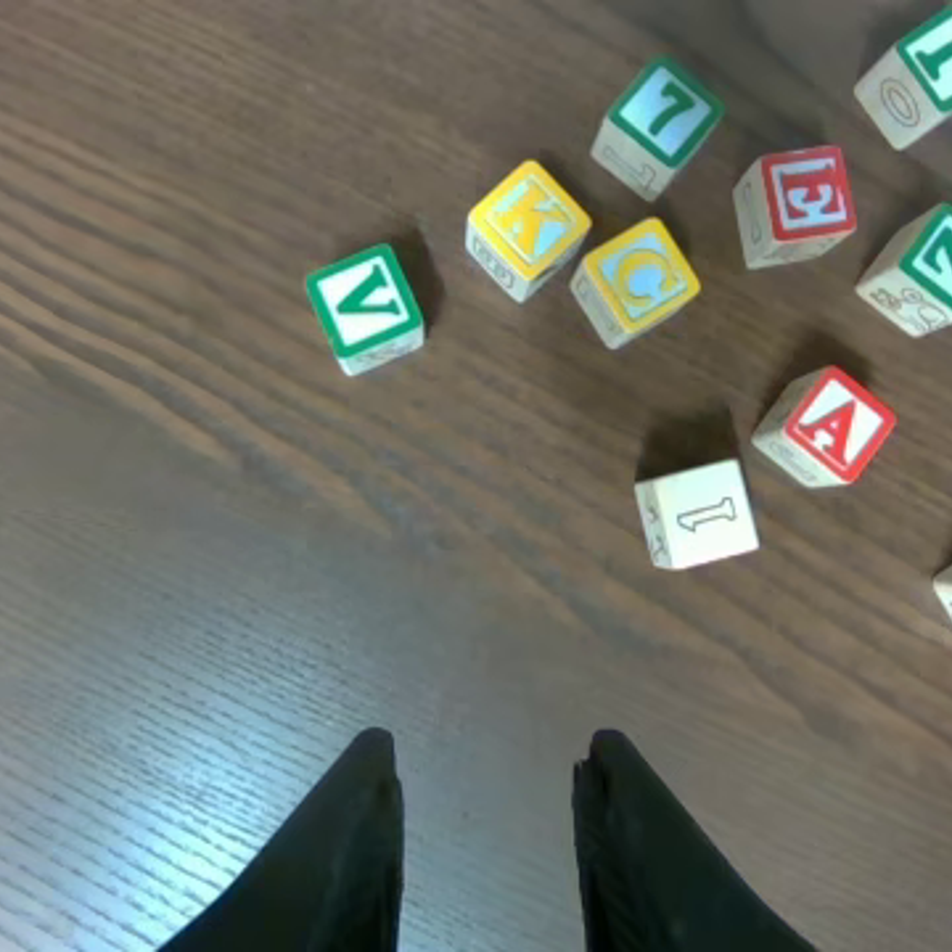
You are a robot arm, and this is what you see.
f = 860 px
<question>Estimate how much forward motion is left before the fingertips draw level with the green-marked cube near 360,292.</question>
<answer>202 millimeters.</answer>
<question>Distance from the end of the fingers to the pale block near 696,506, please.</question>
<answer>196 millimeters.</answer>
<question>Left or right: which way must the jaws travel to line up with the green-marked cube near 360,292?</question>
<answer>Left.</answer>
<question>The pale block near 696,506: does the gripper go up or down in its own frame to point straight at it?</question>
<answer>Down.</answer>
